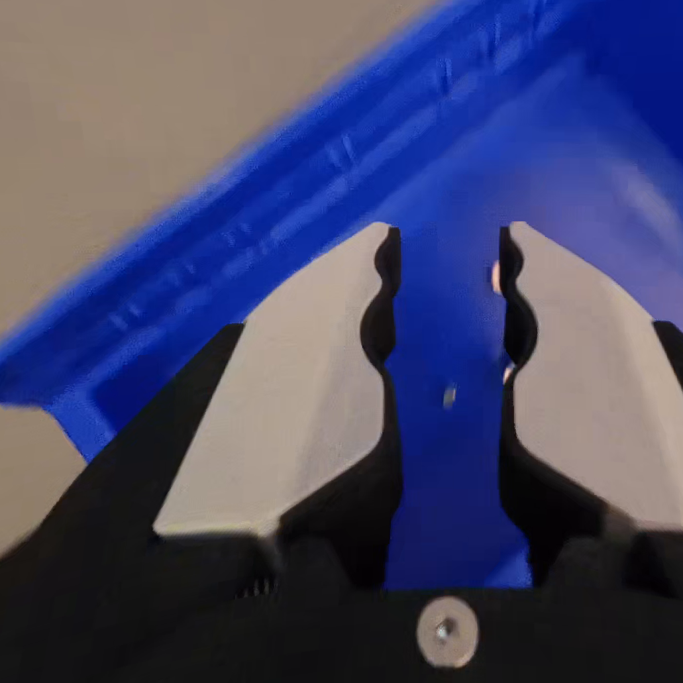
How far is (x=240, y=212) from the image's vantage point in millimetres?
189

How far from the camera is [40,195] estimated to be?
29.4 centimetres

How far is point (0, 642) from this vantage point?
2.64 inches

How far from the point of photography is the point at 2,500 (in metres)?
0.30

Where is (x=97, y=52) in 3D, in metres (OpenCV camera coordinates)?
(-0.120, -0.151, 0.285)

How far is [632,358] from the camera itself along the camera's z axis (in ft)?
0.26

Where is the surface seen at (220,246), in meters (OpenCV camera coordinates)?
(-0.040, -0.037, 0.203)

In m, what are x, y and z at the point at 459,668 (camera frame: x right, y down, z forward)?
(0.012, 0.029, 0.053)

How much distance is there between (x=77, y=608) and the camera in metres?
0.07

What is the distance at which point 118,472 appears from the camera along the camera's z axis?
0.265 ft

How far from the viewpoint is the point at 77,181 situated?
29.0 centimetres

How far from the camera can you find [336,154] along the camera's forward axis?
18.9cm
